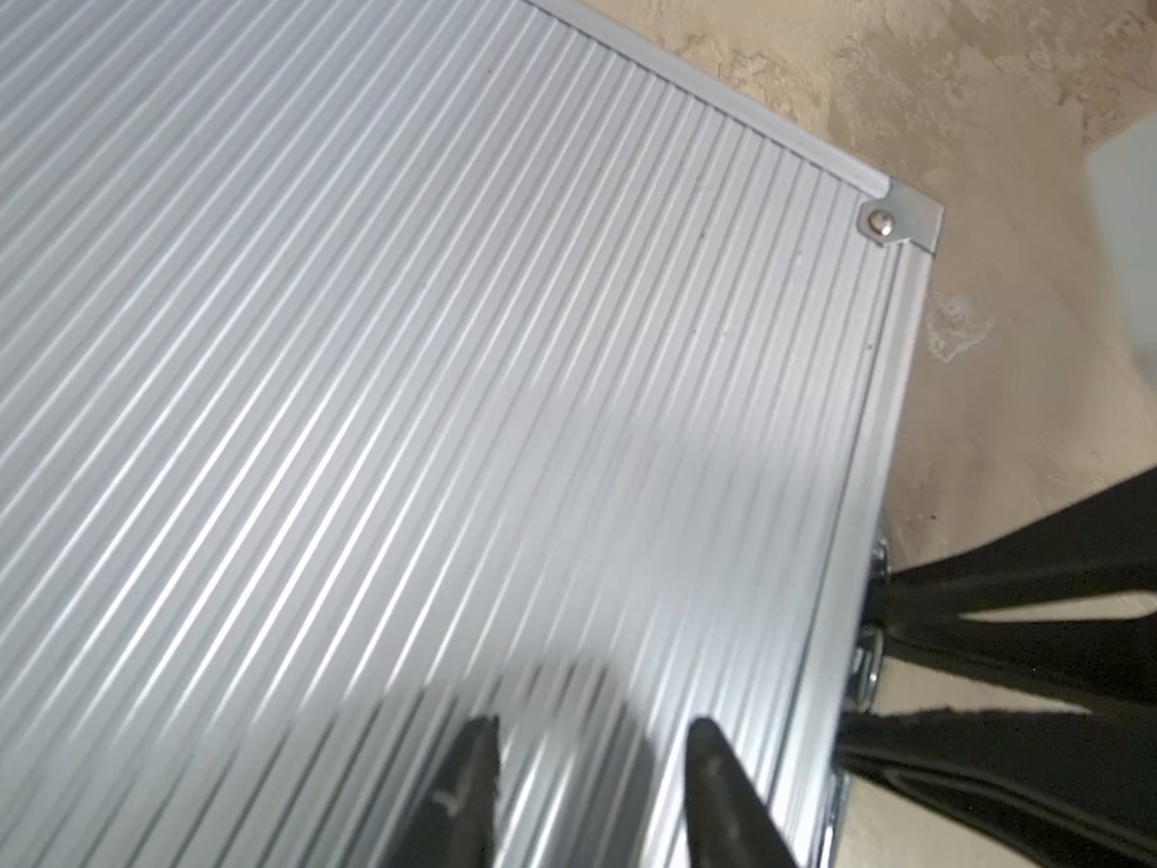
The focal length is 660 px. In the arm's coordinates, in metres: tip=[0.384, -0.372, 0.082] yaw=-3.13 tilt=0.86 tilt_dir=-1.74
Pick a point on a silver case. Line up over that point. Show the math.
Silver case: pixel (294, 311)
Where the gripper would land: (588, 741)
Error right in the image ≈ -0.051 m
Error up in the image ≈ 0.063 m
Image right, in the arm's axes = (cos(yaw), sin(yaw)) = (cos(-3.13), sin(-3.13)) = (-1.000, -0.012)
Image up, in the arm's axes = (-sin(yaw), cos(yaw)) = (0.012, -1.000)
Move = error right × image right + error up × image up = -0.051 × (-1.000, -0.012) + 0.063 × (0.012, -1.000) = (0.052, -0.062) m
Goal = tip + move = (0.384, -0.372) + (0.052, -0.062) = (0.436, -0.434) m
Length of the move = √(0.052² + (-0.062)²) = 0.081 m
Lined up before the move (within 0.02 m)? 0.081 ≥ 0.02, so no
